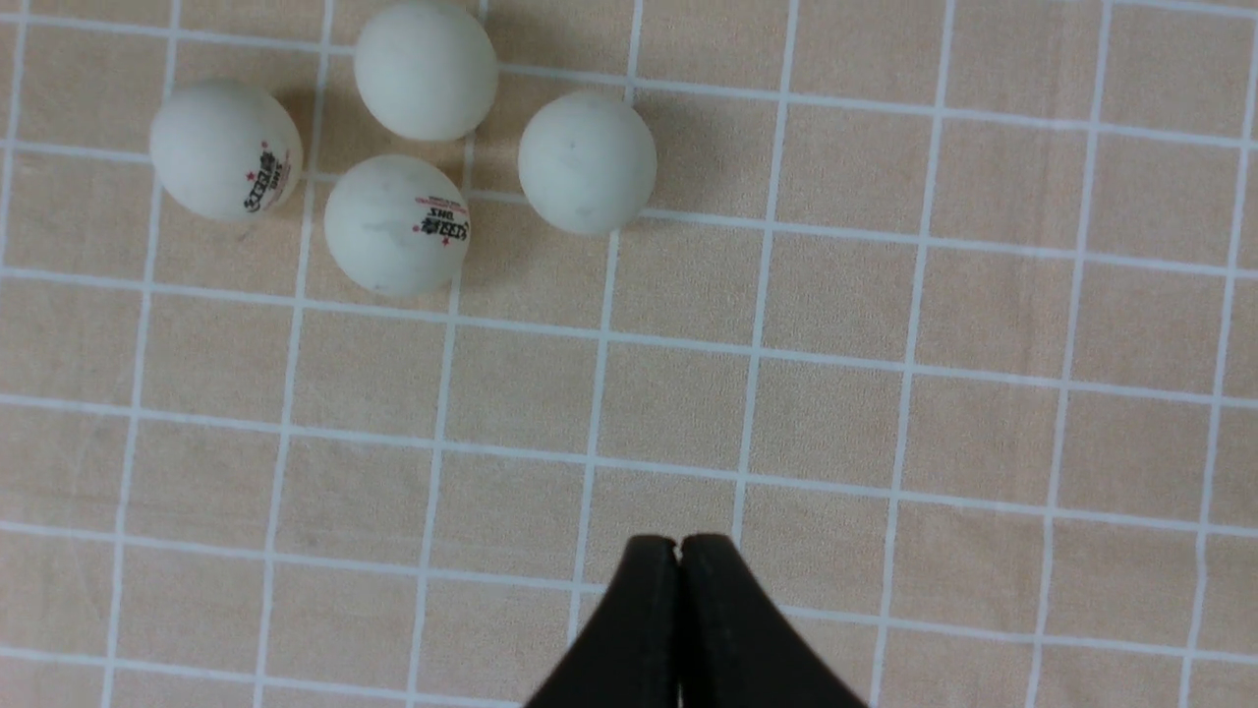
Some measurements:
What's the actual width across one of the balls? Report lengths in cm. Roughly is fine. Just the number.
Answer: 4
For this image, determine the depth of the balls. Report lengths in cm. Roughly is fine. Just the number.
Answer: 24
